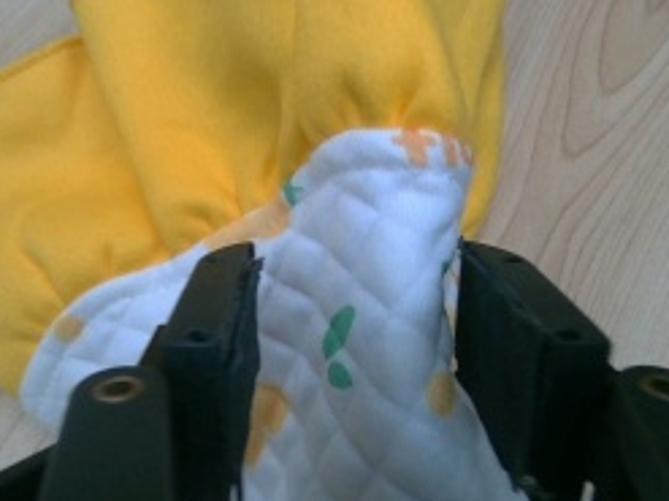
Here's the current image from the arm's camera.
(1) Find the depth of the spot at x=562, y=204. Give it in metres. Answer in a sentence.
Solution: In camera coordinates, the spot at x=562, y=204 has a depth of 0.188 metres.
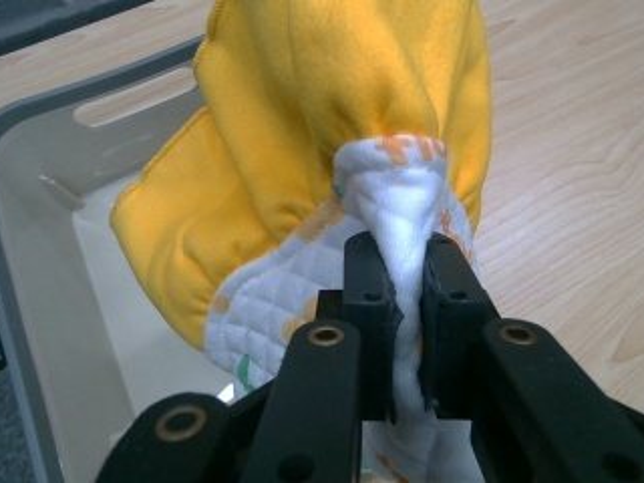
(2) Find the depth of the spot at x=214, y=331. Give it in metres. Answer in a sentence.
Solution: In camera coordinates, the spot at x=214, y=331 has a depth of 0.157 metres.
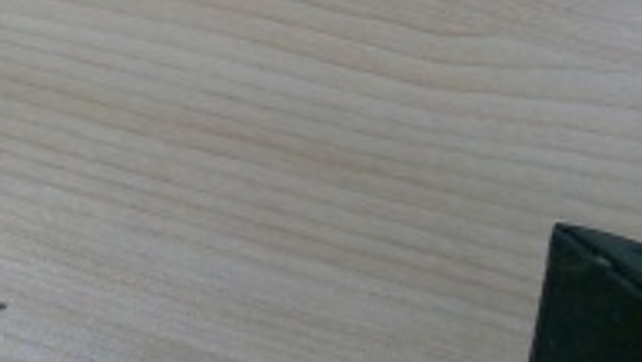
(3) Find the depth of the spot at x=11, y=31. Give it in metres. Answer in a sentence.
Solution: In camera coordinates, the spot at x=11, y=31 has a depth of 0.174 metres.
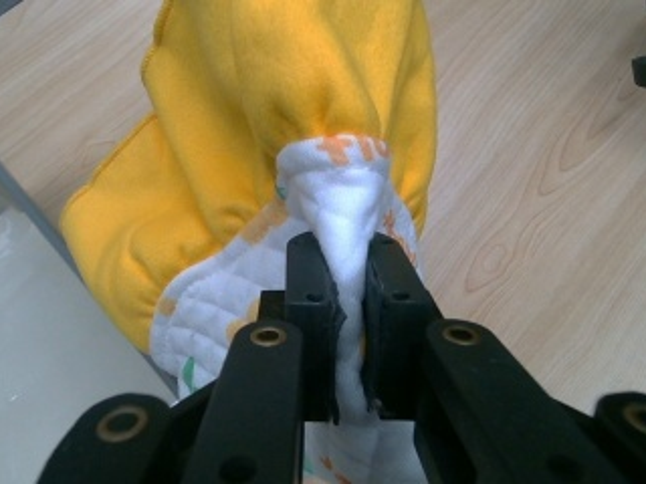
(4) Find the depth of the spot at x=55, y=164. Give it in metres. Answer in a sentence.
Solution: In camera coordinates, the spot at x=55, y=164 has a depth of 0.332 metres.
